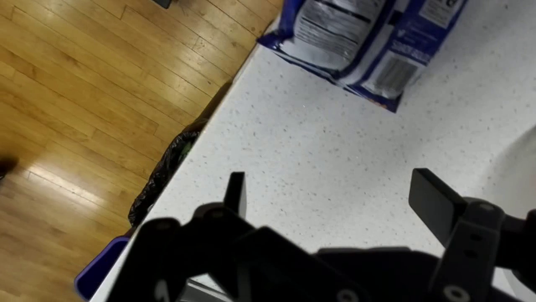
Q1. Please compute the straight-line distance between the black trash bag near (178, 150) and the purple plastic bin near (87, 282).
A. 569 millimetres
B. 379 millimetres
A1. A

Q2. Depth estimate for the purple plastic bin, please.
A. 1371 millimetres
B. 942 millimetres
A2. B

